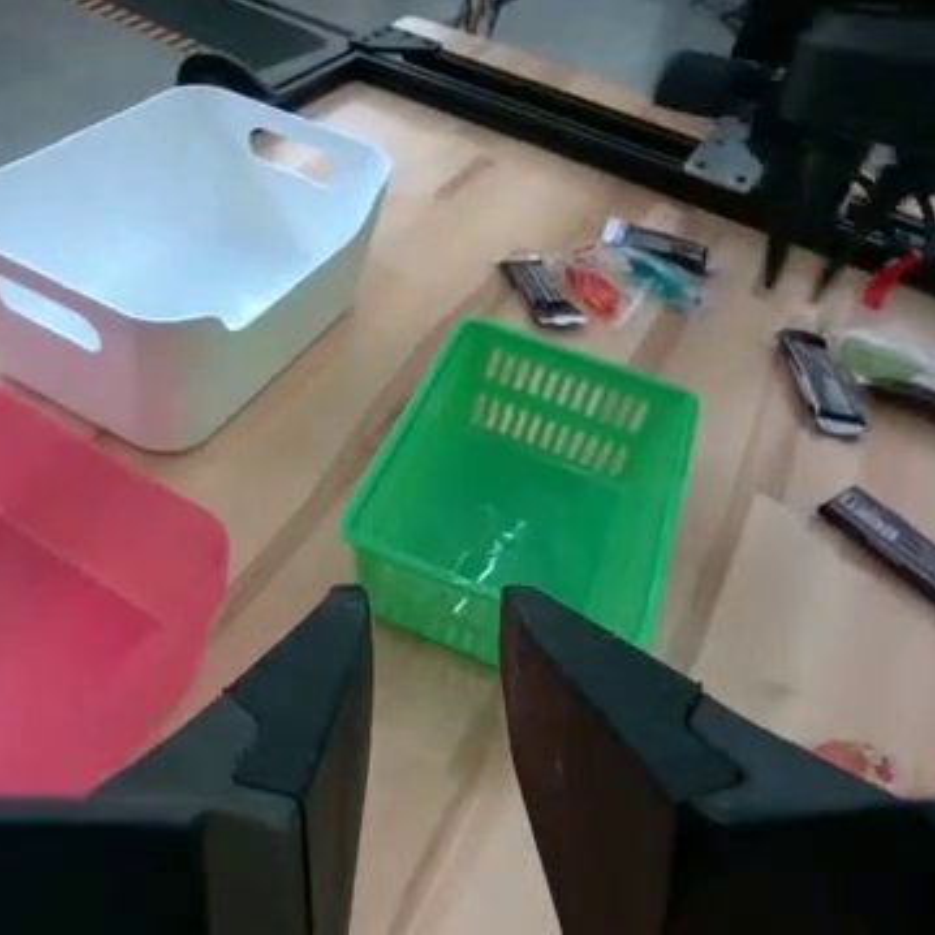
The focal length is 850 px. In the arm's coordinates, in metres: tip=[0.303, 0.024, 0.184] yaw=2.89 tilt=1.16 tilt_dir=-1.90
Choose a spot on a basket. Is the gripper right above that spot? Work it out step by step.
Basket: pixel (519, 490)
Where the gripper would land: below the image
Error right in the image ≈ 0.095 m
Error up in the image ≈ 0.214 m
Image right, in the arm's axes = (cos(yaw), sin(yaw)) = (cos(2.89), sin(2.89)) = (-0.969, 0.249)
Image up, in the arm's axes = (-sin(yaw), cos(yaw)) = (-0.249, -0.969)
Move = error right * image right + error up * image up = 0.095 * (-0.969, 0.249) + 0.214 * (-0.249, -0.969) = (-0.145, -0.184) m
Target = tip + move = (0.303, 0.024) + (-0.145, -0.184) = (0.158, -0.160) m
Distance to move = sqrt((-0.145)^2 + (-0.184)^2) = 0.234 m
Lined up (within 0.02 m)? 0.234 >= 0.02, so no
